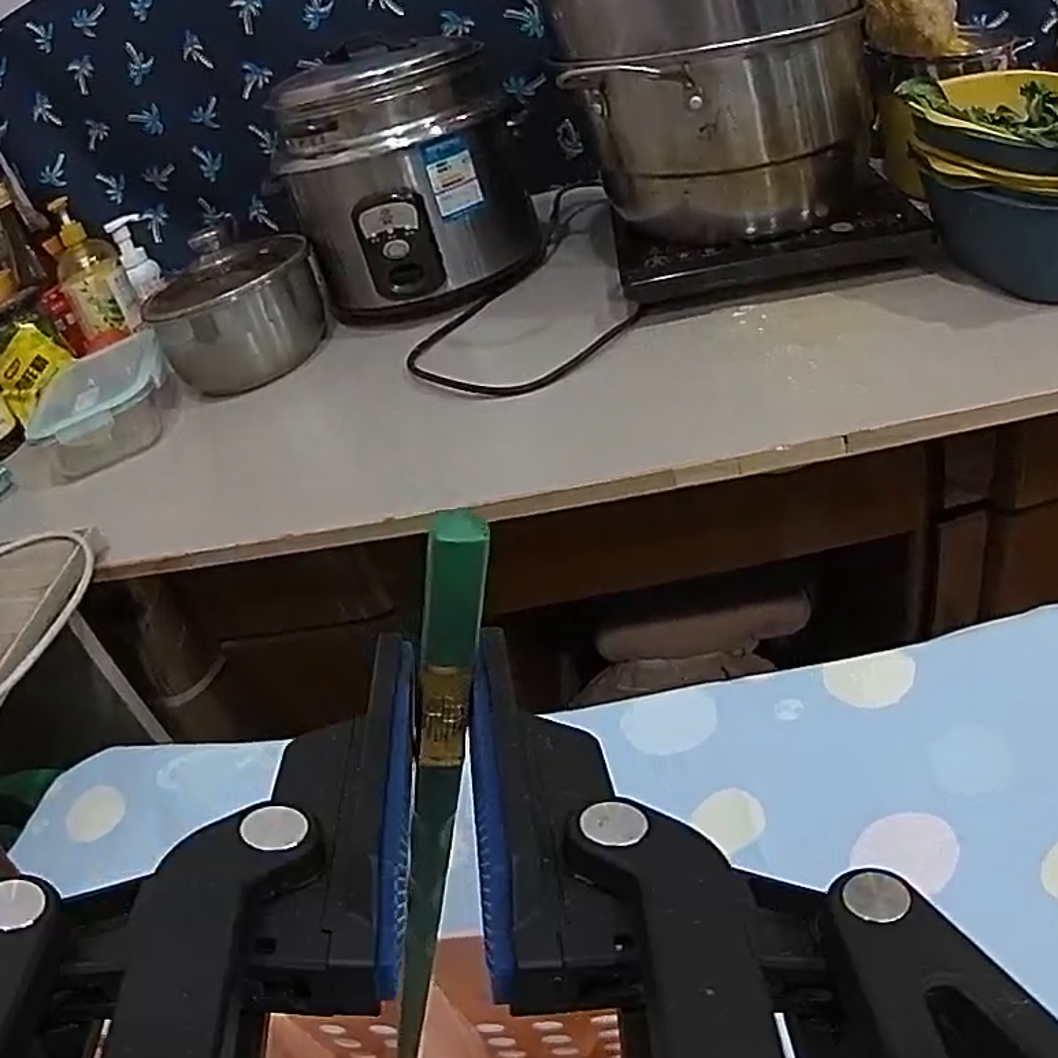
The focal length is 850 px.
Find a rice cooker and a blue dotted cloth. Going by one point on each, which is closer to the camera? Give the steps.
Rice cooker: pixel (408, 197), depth ~ 77.2 cm
Blue dotted cloth: pixel (1047, 772), depth ~ 28.9 cm
Comparison: 28.9 < 77.2
Closer to the camera: blue dotted cloth
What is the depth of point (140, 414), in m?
0.789
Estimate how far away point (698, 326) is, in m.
0.673
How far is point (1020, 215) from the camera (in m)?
0.500
